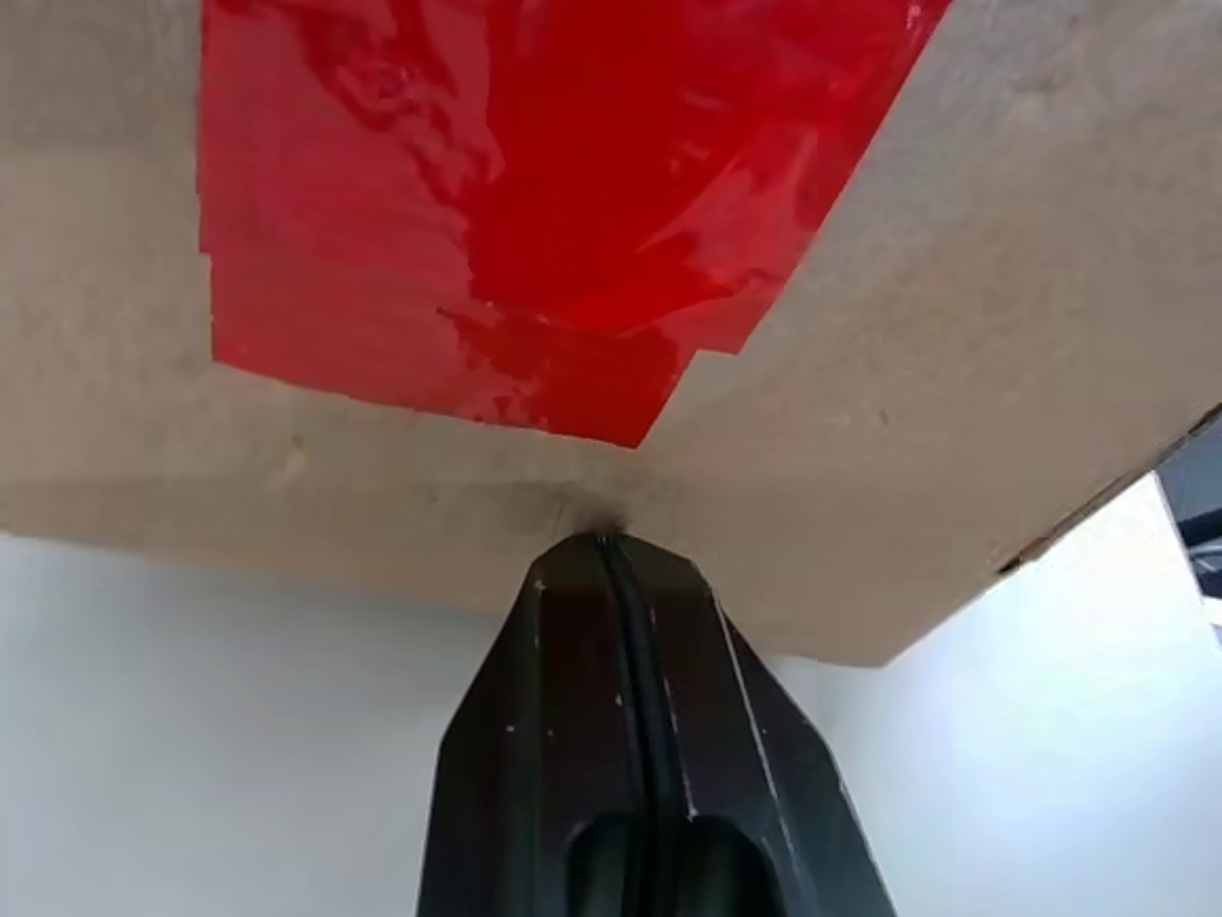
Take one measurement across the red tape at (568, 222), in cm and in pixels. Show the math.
Real size ≈ 4.5 cm
Opposite edges: (201, 222), (822, 222)
Apparent size = 822 − 201 = 621 px
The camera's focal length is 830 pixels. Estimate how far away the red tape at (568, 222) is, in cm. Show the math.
Depth = focal length × real size ÷ apparent size = 830 × 4.5 ÷ 621 = 6.0 cm
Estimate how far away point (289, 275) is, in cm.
6.2
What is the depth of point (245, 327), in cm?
6.5
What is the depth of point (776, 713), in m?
0.066
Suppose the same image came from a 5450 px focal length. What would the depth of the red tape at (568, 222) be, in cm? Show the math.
Depth = focal length × real size ÷ apparent size = 5450 × 4.5 ÷ 621 = 39.5 cm
